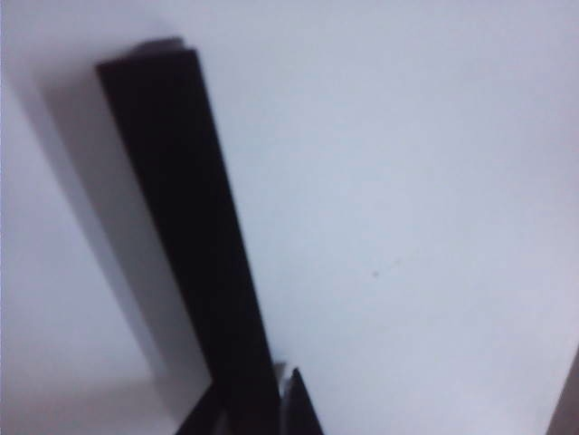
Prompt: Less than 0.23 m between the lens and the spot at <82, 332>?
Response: yes

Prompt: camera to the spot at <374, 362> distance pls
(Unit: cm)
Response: roughly 11.1 cm

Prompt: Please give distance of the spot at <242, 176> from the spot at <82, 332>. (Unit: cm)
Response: roughly 5.3 cm

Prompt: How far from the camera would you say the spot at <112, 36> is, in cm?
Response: roughly 6.9 cm

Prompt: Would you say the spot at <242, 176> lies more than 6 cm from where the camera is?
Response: yes

